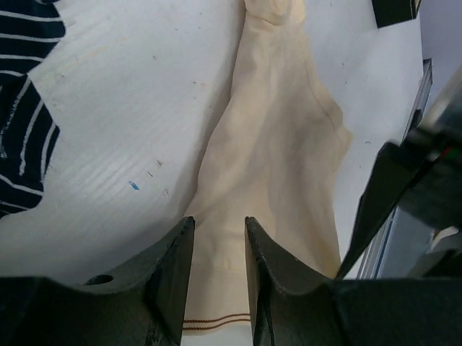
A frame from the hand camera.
(1) Relative to my fingertips, how far to the side is the beige garment at <279, 142>?
a) 4.4 centimeters right
b) 4.4 centimeters left
Solution: a) 4.4 centimeters right
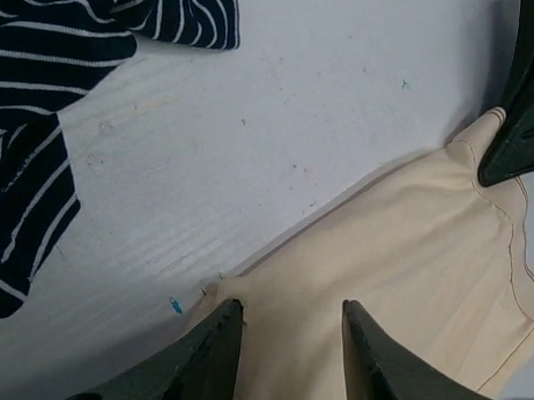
(2) Relative to my fingertips, how far to the side is the beige garment at <427, 246>?
a) 6.5 centimeters right
b) 6.5 centimeters left
Solution: a) 6.5 centimeters right
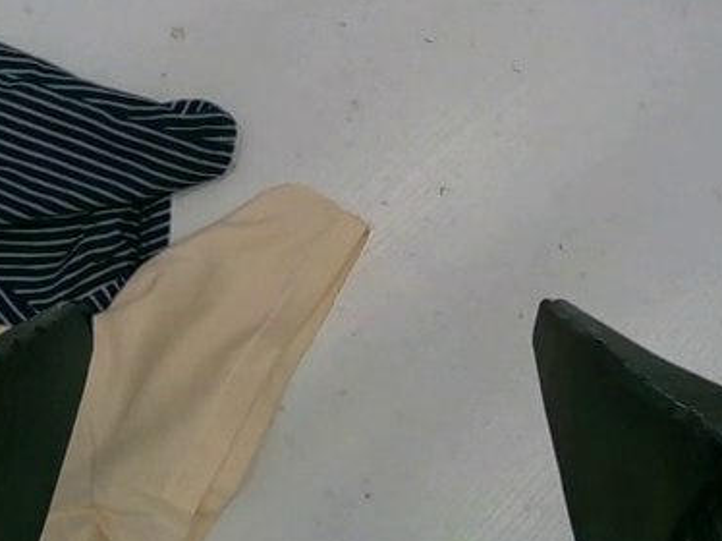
(3) Relative to my fingertips, how far to the side is the beige garment at <203, 337>?
a) 6.2 centimeters left
b) 6.2 centimeters right
Solution: a) 6.2 centimeters left
